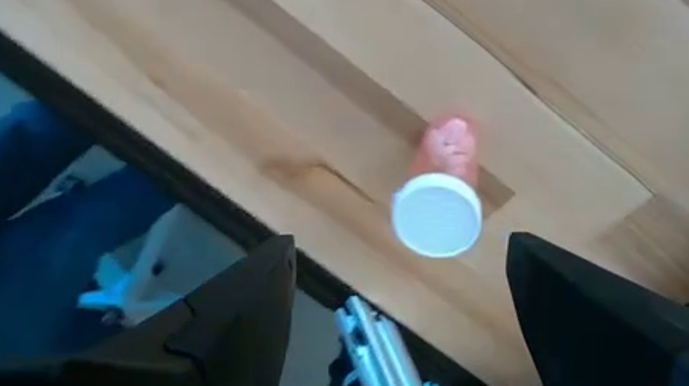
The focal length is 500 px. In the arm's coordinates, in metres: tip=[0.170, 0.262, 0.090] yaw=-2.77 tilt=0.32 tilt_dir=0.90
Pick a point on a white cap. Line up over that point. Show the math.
White cap: at (436, 214)
Where the gripper would land: (461, 94)
Offset right in the image ≈ 0.001 m
Offset up in the image ≈ -0.014 m
Image right, in the arm's axes = (cos(yaw), sin(yaw)) = (cos(-2.77), sin(-2.77)) = (-0.932, -0.363)
Image up, in the arm's axes = (-sin(yaw), cos(yaw)) = (0.363, -0.932)
Move = offset right · image right + offset up · image up = 0.001 · (-0.932, -0.363) + (-0.014) · (0.363, -0.932) = (-0.006, 0.013) m
New position = tip + move = (0.170, 0.262) + (-0.006, 0.013) = (0.164, 0.275) m
Length of the move = √((-0.006)² + 0.013²) = 0.014 m
Lined up before the move (within 0.02 m)? 0.014 < 0.02, so yes
